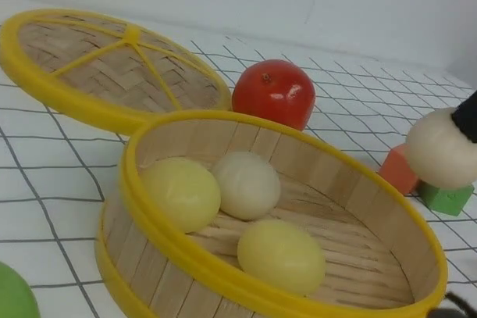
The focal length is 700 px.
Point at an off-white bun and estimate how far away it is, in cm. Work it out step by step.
Position in the image: (446, 159)
Endpoints: (422, 181), (462, 132)
Size in the image = sqrt((462 - 422)^2 + (181 - 132)^2) = 63 px
Real size: about 4.5 cm
Distance = focal length * real size / size in the image = 700 * 4.5 / 63 = 50.0 cm
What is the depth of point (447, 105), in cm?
101.3
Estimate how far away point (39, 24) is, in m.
0.629
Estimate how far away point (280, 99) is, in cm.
63.2
